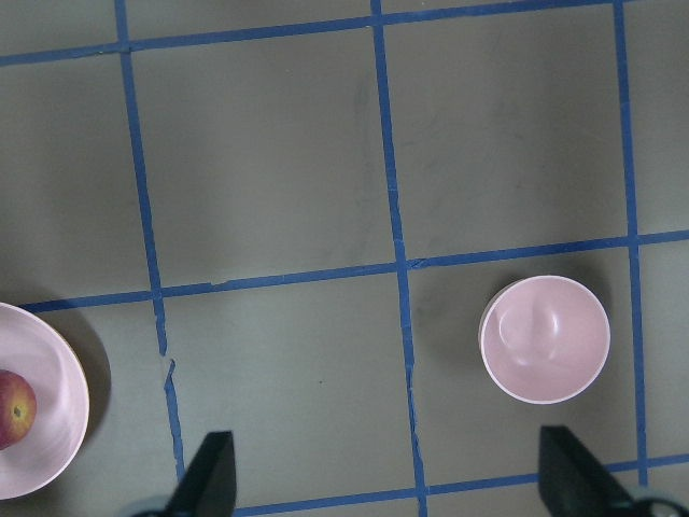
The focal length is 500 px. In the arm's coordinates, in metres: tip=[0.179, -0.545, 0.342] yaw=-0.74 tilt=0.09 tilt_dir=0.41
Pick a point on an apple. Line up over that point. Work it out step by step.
Apple: pixel (17, 397)
Spot straight below the gripper: (350, 309)
Error right in the picture ≈ -0.309 m
Error up in the picture ≈ -0.071 m
Picture right, in the arm's axes = (cos(yaw), sin(yaw)) = (cos(-0.74), sin(-0.74)) = (0.738, -0.674)
Picture up, in the arm's axes = (-sin(yaw), cos(yaw)) = (0.674, 0.738)
Move = error right × picture right + error up × picture up = -0.309 × (0.738, -0.674) + (-0.071) × (0.674, 0.738) = (-0.276, 0.156) m
Goal = tip + move = (0.179, -0.545) + (-0.276, 0.156) = (-0.097, -0.389) m
Length of the move = √((-0.276)² + 0.156²) = 0.317 m
Lined up before the move (within 0.02 m)? 0.317 ≥ 0.02, so no
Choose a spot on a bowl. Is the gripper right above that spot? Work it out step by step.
Bowl: pixel (544, 331)
Spot straight below the gripper: (350, 309)
Error right in the picture ≈ 0.198 m
Error up in the picture ≈ -0.027 m
Picture right, in the arm's axes = (cos(yaw), sin(yaw)) = (cos(-0.74), sin(-0.74)) = (0.738, -0.674)
Picture up, in the arm's axes = (-sin(yaw), cos(yaw)) = (0.674, 0.738)
Move = error right × picture right + error up × picture up = 0.198 × (0.738, -0.674) + (-0.027) × (0.674, 0.738) = (0.128, -0.153) m
Goal = tip + move = (0.179, -0.545) + (0.128, -0.153) = (0.307, -0.698) m
Length of the move = √(0.128² + (-0.153)²) = 0.199 m
Lined up (within 0.02 m)? 0.199 ≥ 0.02, so no
